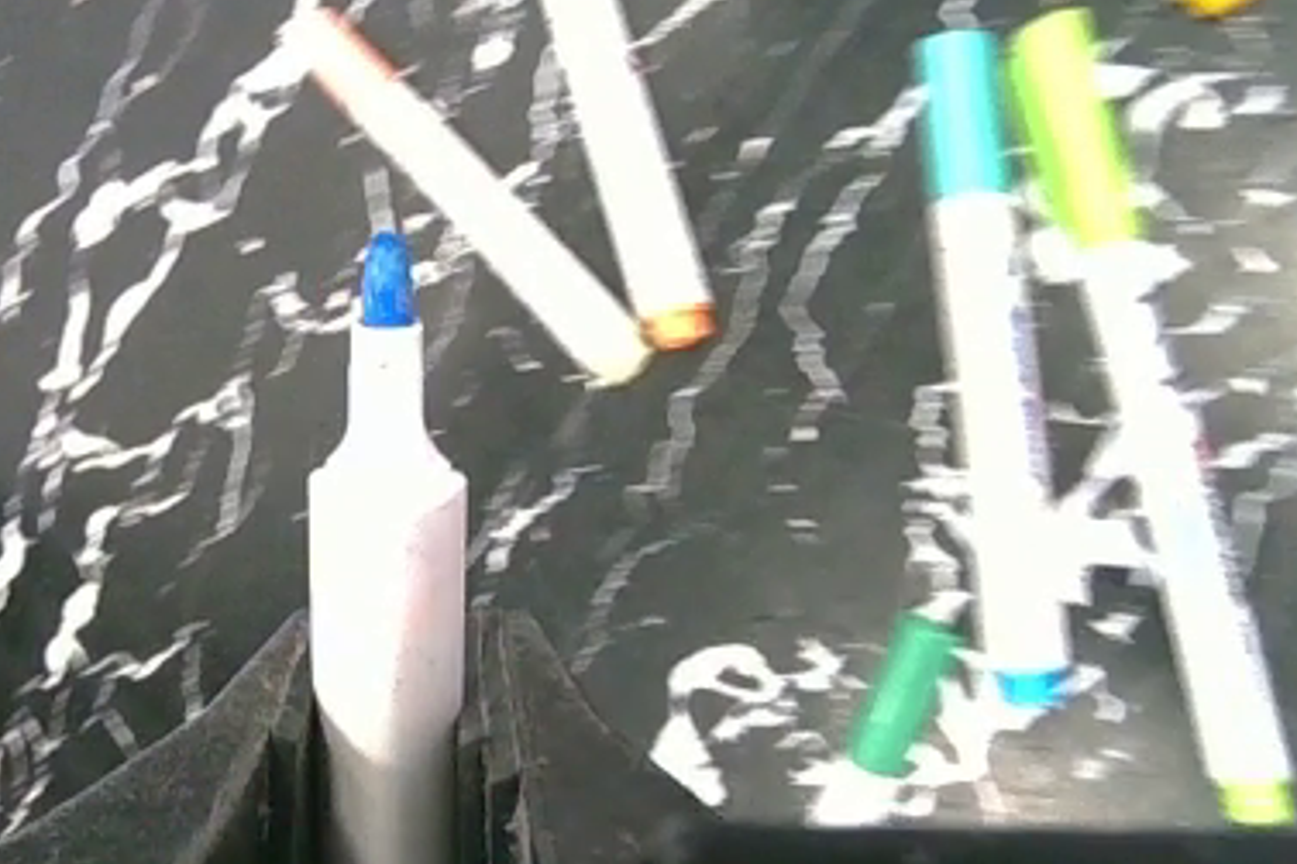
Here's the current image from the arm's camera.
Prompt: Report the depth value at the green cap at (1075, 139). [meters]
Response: 0.233 m

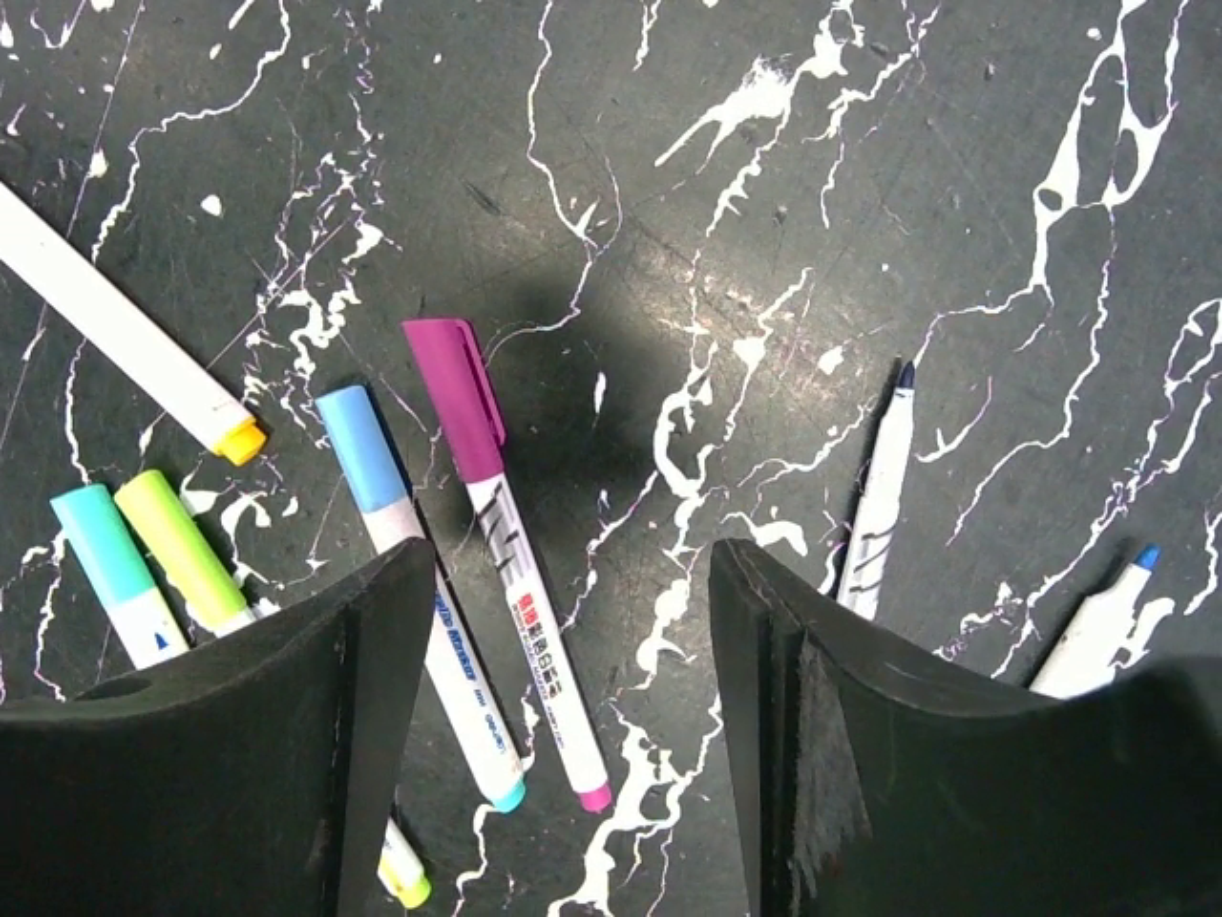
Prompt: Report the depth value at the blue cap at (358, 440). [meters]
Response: 0.182 m

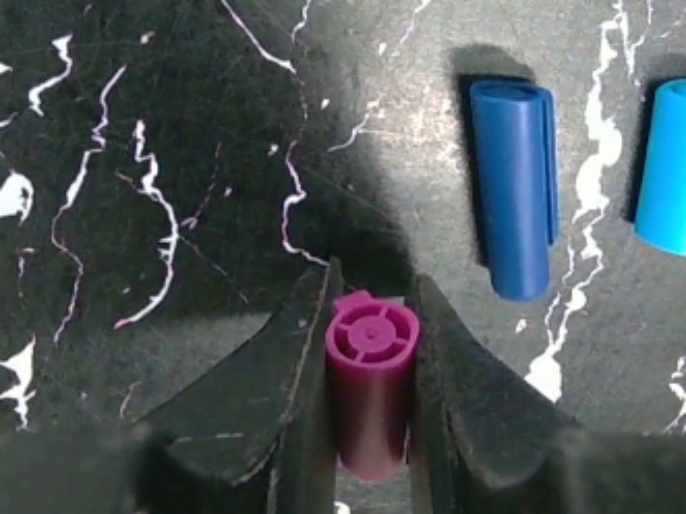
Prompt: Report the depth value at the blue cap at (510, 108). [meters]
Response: 0.128 m

